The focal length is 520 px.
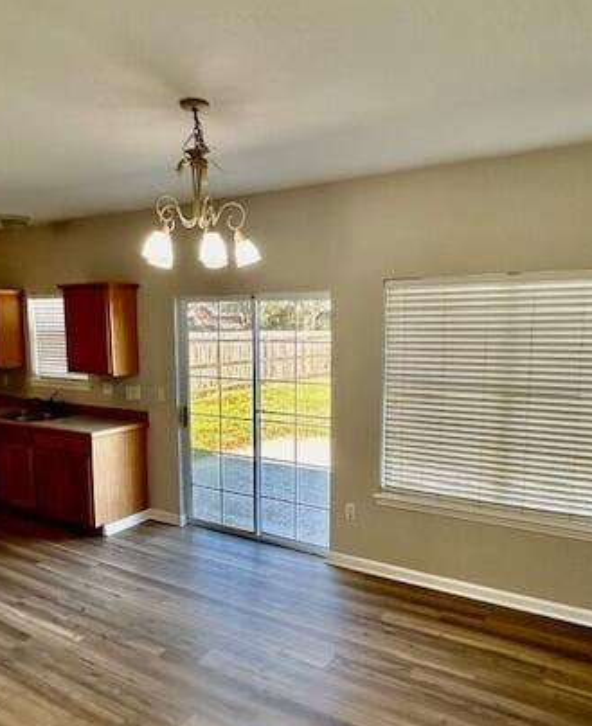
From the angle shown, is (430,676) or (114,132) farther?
(430,676)

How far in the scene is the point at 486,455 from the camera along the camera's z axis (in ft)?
11.5

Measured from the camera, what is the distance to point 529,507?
11.2ft

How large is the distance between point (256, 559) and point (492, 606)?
1.60 meters

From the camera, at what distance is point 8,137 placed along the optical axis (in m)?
2.34

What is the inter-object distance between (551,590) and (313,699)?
159cm

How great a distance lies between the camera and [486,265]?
3272mm

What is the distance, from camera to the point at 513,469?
11.3ft

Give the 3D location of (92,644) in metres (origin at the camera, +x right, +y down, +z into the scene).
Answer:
(-1.16, 1.56, 3.13)

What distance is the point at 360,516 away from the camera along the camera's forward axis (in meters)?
3.96

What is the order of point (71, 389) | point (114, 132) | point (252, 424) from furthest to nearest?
1. point (71, 389)
2. point (252, 424)
3. point (114, 132)

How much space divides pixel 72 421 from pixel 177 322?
1.41 m

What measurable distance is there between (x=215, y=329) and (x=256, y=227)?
0.96 meters

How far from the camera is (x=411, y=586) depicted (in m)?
3.82

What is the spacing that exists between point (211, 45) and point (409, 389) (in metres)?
2.60

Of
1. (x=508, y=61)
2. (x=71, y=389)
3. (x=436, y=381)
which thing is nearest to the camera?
(x=508, y=61)

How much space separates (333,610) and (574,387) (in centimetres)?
196

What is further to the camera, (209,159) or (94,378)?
(94,378)

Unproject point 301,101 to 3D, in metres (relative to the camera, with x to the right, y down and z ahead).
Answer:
(0.02, -1.11, 2.08)

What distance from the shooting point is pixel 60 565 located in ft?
13.2

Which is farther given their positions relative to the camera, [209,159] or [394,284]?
[394,284]

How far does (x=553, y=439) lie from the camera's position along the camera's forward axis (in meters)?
3.29

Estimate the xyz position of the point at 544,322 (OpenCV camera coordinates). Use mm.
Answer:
(1425, -263, 3192)
